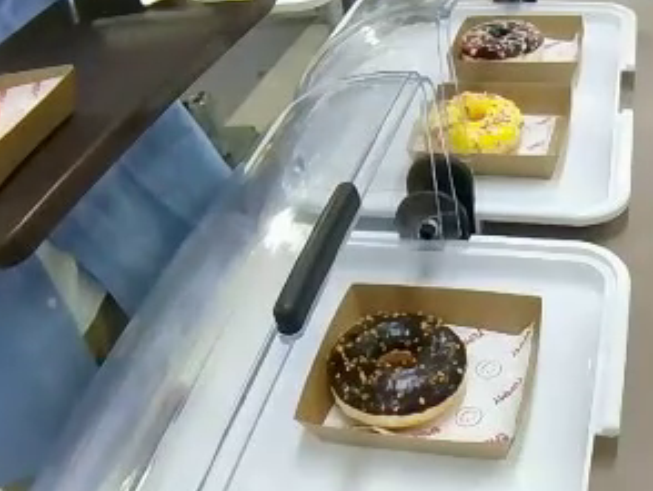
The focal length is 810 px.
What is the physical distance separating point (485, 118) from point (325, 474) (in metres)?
0.405

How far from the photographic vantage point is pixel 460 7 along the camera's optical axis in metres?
1.000

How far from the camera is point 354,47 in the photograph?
23.90 inches

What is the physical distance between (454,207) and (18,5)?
0.386 m

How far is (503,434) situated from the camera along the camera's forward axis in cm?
48.8

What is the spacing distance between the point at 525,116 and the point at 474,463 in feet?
1.464

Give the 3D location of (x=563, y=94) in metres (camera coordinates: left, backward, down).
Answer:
(-0.240, -0.803, -0.161)

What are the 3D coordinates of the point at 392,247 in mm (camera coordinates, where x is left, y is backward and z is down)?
(-53, -661, 2)

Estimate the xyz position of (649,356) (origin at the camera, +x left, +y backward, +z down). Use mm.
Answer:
(-241, -565, 81)

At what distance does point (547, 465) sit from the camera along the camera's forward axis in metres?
0.476

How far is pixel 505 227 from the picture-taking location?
0.692 metres

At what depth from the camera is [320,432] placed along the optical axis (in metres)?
0.510

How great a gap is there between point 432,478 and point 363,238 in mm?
245

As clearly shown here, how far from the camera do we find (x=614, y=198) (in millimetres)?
668

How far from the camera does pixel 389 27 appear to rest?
60.8cm

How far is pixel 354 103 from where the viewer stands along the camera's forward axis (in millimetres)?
535
